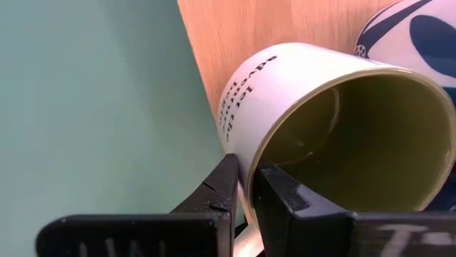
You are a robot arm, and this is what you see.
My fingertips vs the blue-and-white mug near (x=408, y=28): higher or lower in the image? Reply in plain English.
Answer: In the image, the fingertips appear lower than the blue-and-white mug near (x=408, y=28).
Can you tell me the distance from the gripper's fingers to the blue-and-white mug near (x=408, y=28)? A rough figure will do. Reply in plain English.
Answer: The blue-and-white mug near (x=408, y=28) is 5 inches away.
